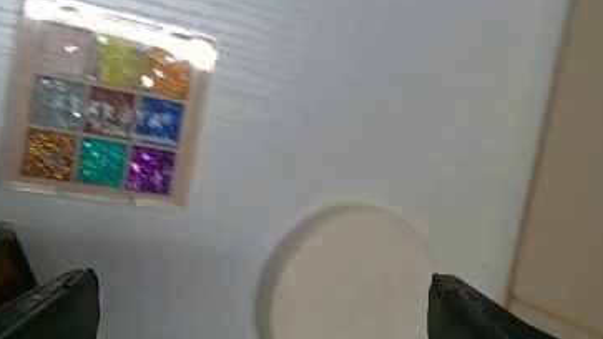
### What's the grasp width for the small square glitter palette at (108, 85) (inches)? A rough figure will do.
3 inches

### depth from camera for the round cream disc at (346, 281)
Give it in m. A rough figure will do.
The camera is 0.30 meters from the round cream disc at (346, 281).

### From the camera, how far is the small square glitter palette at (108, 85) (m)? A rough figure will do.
Roughly 0.24 meters.

